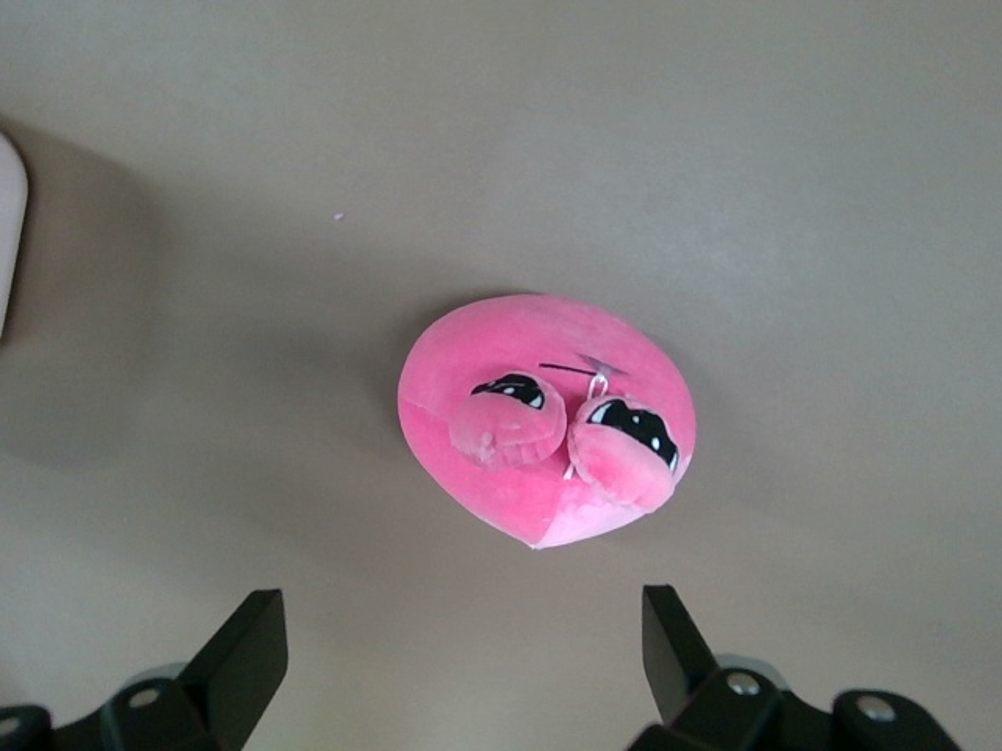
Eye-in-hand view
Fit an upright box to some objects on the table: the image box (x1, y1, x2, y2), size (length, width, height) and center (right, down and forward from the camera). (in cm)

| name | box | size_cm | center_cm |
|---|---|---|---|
| pink plush toy | [398, 294, 695, 549] | [15.3, 14.2, 19.6] | [2.3, 1.8, 35.8] |

